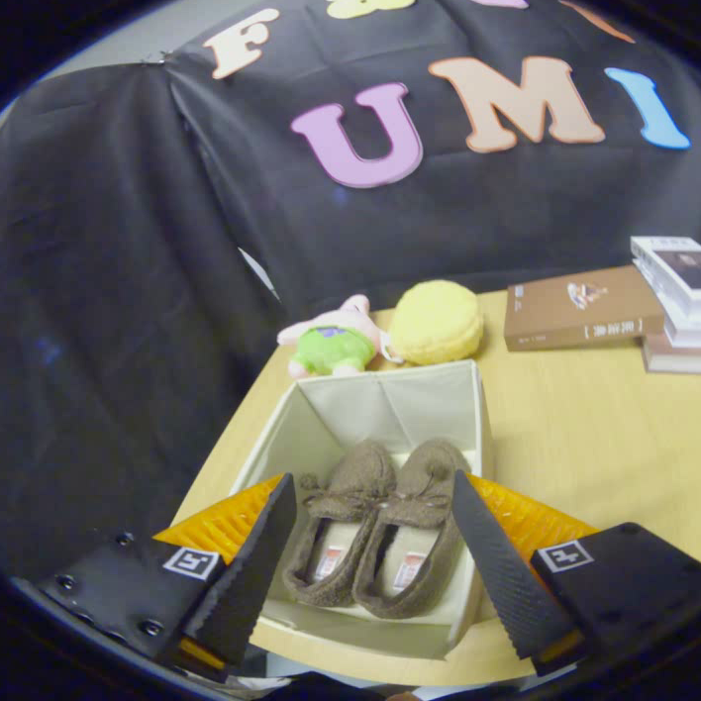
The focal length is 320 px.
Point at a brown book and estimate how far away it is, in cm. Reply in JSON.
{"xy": [589, 308], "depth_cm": 44.5}
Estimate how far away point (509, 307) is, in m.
0.556
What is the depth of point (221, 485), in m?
0.487
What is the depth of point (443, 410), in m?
0.320
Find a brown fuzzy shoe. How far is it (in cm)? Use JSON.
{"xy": [413, 546], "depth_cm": 26.0}
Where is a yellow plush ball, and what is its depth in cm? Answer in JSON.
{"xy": [435, 331], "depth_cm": 48.9}
